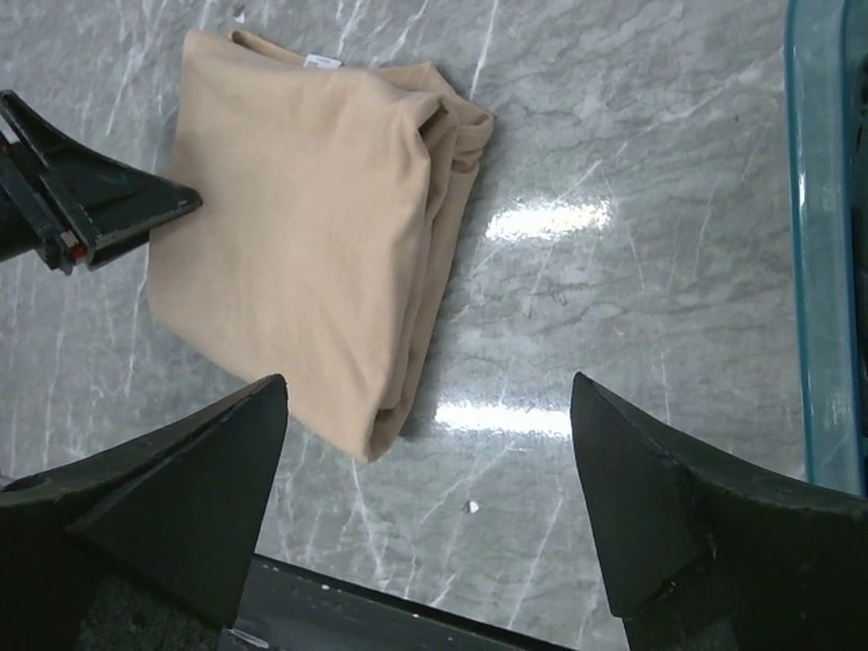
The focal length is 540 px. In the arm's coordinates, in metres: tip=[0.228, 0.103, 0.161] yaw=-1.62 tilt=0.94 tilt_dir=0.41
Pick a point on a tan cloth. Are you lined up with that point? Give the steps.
Tan cloth: at (332, 176)
Going straight down, the gripper lands at: (590, 341)
Offset right in the picture: about -0.146 m
Offset up in the picture: about 0.095 m
Picture right, in the arm's axes = (cos(yaw), sin(yaw)) = (cos(-1.62), sin(-1.62)) = (-0.049, -0.999)
Picture up, in the arm's axes = (-sin(yaw), cos(yaw)) = (0.999, -0.049)
Move = offset right * picture right + offset up * picture up = -0.146 * (-0.049, -0.999) + 0.095 * (0.999, -0.049) = (0.102, 0.141) m
Goal = tip + move = (0.228, 0.103) + (0.102, 0.141) = (0.330, 0.244) m
Distance to move = sqrt(0.102^2 + 0.141^2) = 0.174 m
Lined up (within 0.02 m)? 0.174 >= 0.02, so no
